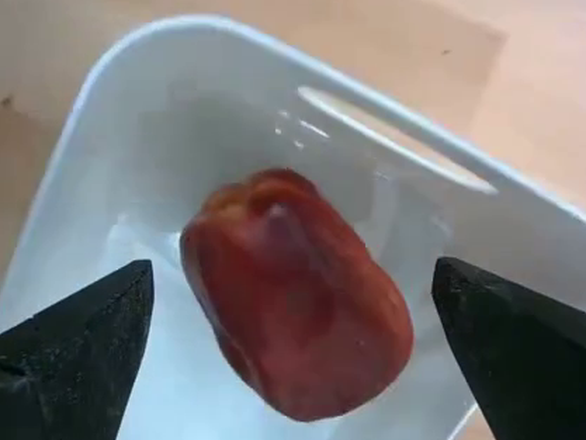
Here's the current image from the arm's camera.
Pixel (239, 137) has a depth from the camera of 6.9 inches.
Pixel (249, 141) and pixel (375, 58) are 2.3 inches apart.
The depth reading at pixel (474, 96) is 7.3 inches.
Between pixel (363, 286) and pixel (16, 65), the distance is 5.9 inches.
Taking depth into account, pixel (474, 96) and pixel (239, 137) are 3.7 inches apart.
